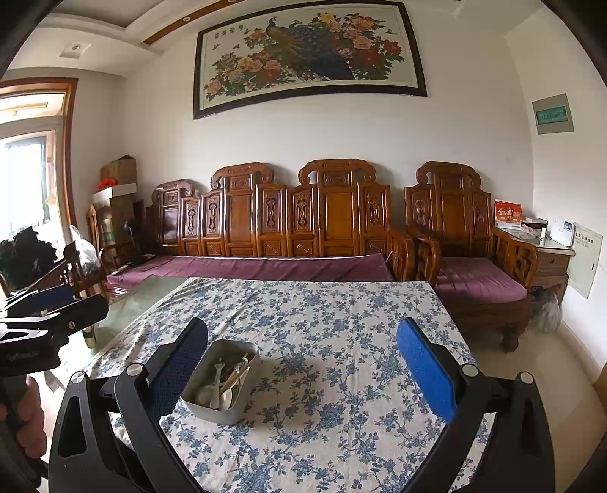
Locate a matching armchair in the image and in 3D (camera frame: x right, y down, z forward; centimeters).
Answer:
(463, 235), at (110.4, -14.0, 132.1)

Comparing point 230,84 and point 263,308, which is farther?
point 230,84

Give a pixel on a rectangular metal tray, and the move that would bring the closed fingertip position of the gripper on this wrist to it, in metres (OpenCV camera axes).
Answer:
(206,410), offset (-0.175, 0.244, 0.203)

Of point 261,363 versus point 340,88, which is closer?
point 261,363

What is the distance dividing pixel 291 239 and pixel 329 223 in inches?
10.82

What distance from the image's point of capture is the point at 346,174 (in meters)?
1.463

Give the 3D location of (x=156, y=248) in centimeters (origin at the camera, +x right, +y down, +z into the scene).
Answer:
(-133.7, -6.9, 184.5)

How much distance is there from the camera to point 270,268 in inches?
54.71

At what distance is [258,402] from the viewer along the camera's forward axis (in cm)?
40.6

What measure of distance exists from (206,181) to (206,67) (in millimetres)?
1045

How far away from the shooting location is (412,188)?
1388mm

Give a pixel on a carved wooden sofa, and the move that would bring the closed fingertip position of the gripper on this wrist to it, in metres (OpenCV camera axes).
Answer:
(288, 223), offset (-0.093, -0.258, 1.453)

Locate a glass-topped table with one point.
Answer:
(128,307)

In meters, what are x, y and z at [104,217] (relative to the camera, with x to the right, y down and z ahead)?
(-1.794, -0.351, 1.543)

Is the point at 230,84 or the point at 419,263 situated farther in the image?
the point at 230,84

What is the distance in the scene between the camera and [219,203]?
5.512 ft

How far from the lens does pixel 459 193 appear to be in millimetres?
1299

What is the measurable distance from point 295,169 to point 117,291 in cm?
165.2

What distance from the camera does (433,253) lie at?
3.001 feet

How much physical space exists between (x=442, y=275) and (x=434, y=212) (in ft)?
1.720

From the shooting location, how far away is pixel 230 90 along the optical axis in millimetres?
1423

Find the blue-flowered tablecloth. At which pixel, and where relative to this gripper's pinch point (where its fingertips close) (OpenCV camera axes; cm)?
[333,311], offset (9.8, 13.9, 59.4)
